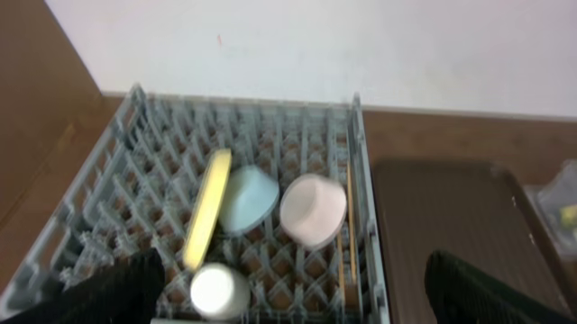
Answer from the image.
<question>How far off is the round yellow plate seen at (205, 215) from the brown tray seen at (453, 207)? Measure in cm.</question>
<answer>Estimated: 47.0 centimetres.</answer>
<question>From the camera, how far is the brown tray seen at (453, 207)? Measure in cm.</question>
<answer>56.6 centimetres, roughly.</answer>
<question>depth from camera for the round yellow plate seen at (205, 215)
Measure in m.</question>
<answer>Around 0.362 metres.</answer>
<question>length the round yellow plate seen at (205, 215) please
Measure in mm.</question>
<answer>165 millimetres end to end.</answer>
